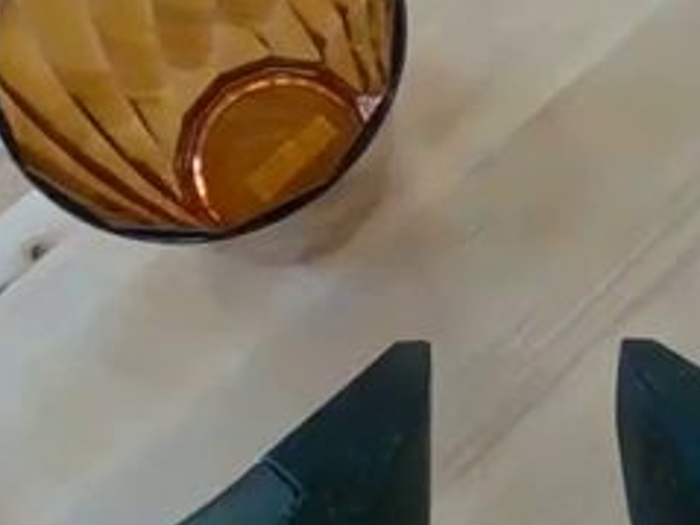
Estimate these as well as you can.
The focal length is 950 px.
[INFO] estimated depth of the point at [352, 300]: 30.4 cm.
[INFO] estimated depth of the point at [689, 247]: 29.3 cm.
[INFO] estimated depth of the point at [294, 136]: 30.9 cm.
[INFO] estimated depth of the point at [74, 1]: 23.0 cm.
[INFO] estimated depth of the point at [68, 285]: 31.5 cm.
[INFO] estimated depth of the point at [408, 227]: 30.5 cm.
